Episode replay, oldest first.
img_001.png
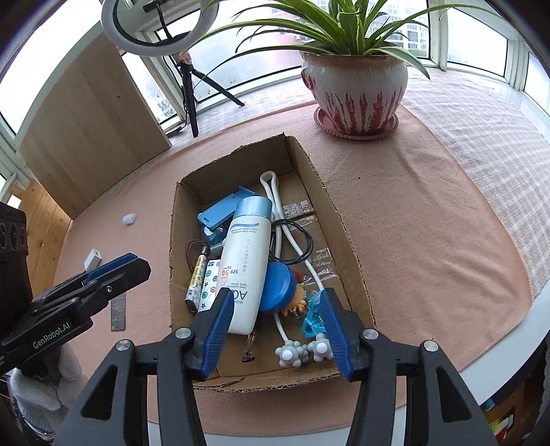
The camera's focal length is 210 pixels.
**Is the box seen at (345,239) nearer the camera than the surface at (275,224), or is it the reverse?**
the box seen at (345,239)

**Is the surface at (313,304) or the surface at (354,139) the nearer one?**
the surface at (313,304)

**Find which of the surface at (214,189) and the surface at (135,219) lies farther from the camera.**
the surface at (135,219)

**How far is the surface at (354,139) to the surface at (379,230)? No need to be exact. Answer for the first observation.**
about 16 cm

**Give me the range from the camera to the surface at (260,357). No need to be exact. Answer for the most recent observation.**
about 19 cm

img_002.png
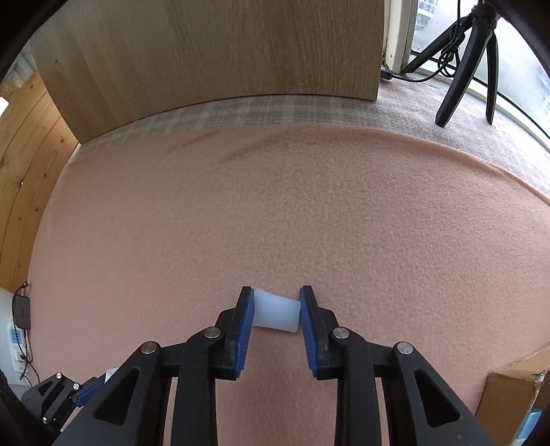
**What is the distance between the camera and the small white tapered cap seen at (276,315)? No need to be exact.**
about 12 cm

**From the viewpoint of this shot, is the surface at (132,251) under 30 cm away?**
yes

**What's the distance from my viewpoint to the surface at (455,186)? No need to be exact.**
about 13 cm

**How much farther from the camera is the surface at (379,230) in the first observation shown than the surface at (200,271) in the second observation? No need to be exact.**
8 cm

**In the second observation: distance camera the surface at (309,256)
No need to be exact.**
about 13 cm

